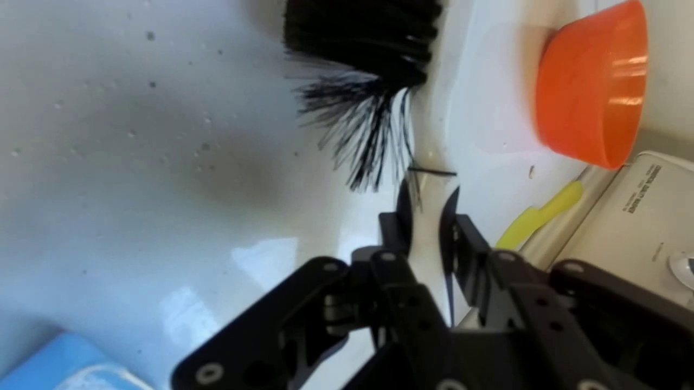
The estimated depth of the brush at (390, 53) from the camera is 149 mm.
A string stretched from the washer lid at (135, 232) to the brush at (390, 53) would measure 109 mm.
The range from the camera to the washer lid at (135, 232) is 129 mm.
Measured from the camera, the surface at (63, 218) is 116 mm away.
